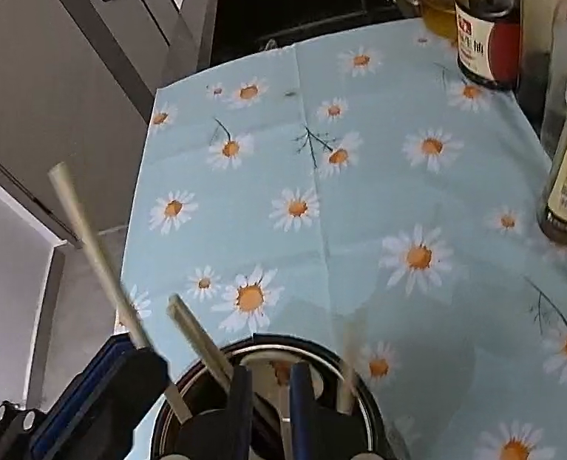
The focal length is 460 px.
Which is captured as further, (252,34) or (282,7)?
(282,7)

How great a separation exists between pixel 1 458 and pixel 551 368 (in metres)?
0.352

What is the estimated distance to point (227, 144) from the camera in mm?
540

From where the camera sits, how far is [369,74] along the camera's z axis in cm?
54.0

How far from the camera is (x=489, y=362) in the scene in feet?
1.027

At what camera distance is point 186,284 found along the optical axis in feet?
1.443

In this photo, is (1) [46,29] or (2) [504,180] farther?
(1) [46,29]

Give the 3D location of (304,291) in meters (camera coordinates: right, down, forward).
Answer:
(0.018, 0.054, 0.398)

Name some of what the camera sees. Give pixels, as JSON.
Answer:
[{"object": "holder", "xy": [272, 442]}]

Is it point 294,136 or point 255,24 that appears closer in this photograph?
point 294,136

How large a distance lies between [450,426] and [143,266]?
343 millimetres

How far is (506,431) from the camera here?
11.01 inches

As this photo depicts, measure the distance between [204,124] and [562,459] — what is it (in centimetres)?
53.9

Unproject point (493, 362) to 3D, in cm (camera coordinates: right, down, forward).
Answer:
(16.3, 9.9, 31.2)

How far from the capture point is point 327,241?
0.421 m

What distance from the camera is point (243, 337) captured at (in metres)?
0.390

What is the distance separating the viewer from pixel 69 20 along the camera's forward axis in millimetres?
1027

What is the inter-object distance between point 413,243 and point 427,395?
0.448ft
